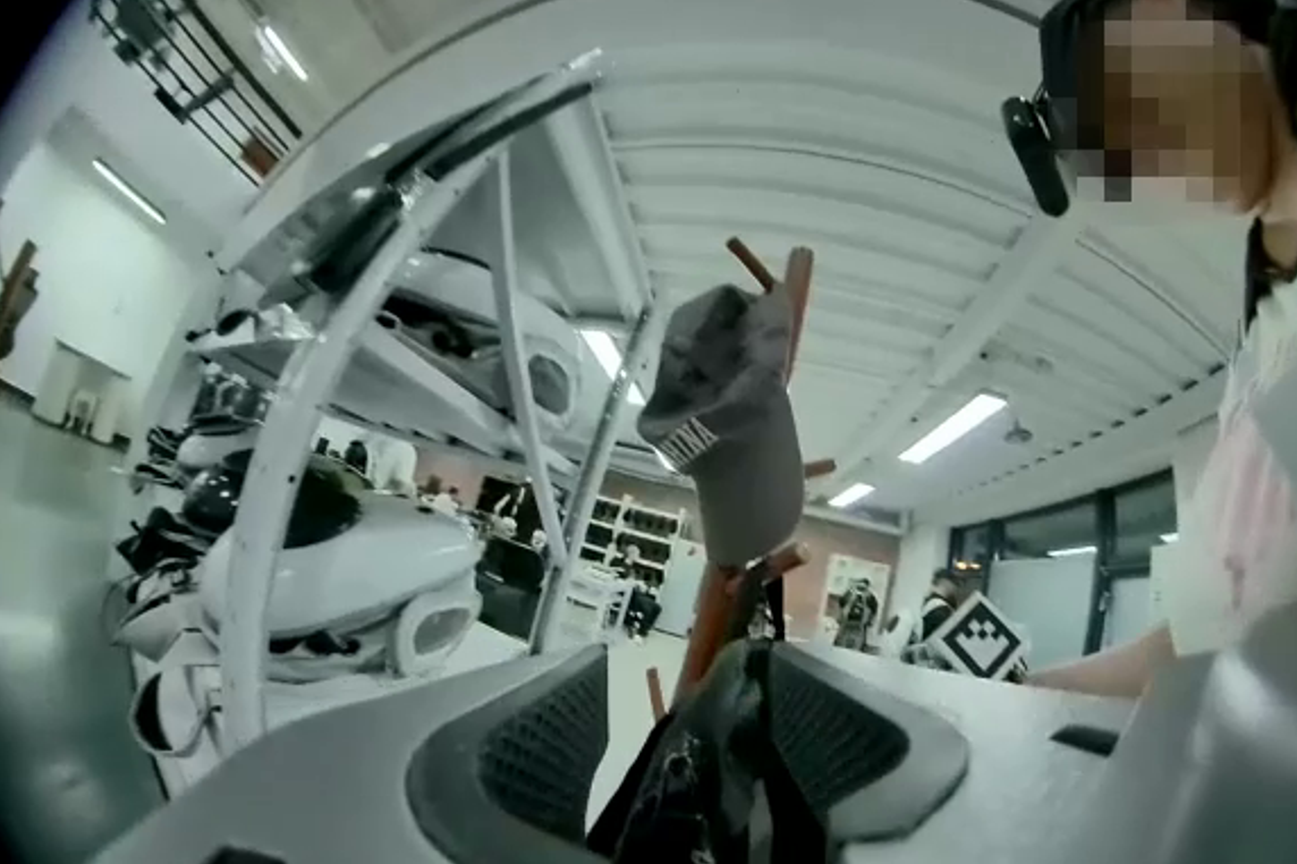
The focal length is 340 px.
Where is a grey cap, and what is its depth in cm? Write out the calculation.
Location: (719, 413)
Edge pixels: (640, 432), (792, 421)
Apparent size = sqrt((792 - 640)^2 + (432 - 421)^2) = 152 px
True size: about 12.5 cm
Distance = focal length * true size / apparent size = 340 * 12.5 / 152 = 28.0 cm
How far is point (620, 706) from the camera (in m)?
2.321
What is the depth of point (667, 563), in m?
4.767
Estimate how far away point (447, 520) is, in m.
0.504
